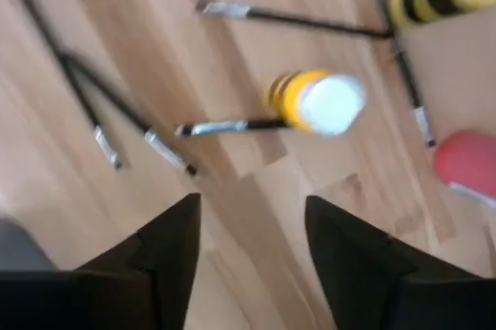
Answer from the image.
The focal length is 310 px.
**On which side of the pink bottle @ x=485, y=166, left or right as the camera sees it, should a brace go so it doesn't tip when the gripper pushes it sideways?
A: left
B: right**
B

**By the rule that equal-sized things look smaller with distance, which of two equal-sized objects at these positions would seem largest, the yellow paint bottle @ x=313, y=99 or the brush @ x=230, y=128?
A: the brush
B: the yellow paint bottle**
B

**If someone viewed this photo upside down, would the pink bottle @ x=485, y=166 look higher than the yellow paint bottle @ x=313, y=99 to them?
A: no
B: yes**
B

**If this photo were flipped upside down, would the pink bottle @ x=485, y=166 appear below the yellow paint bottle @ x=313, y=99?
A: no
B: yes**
A

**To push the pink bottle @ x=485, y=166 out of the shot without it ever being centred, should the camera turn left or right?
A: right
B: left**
B

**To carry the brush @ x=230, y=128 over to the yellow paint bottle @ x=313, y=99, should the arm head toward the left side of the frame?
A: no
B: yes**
A

